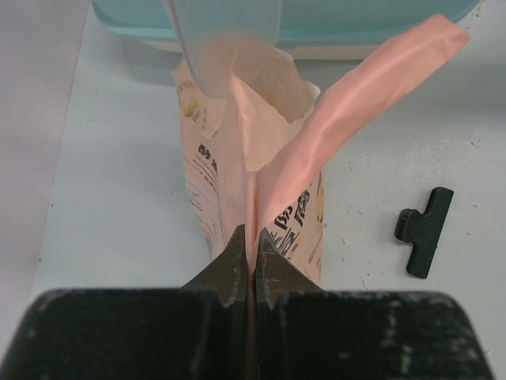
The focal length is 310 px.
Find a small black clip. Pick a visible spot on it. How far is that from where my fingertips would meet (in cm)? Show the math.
Where the fingertips would meet: at (251, 229), depth: about 14.9 cm
Small black clip: at (419, 229), depth: about 33.4 cm
Forward = object depth - fingertip depth = 33.4 - 14.9 = 18.5 cm
Right of the fingertips: about 18.0 cm
Down from the fingertips: about 2.2 cm
Total distance = sqrt(forward^2 + right^2 + down^2) = sqrt(18.5^2 + 18.0^2 + 2.2^2) = 25.9 cm
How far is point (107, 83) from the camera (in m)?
0.500
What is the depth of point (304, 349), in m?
0.031
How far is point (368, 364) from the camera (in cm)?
3.0
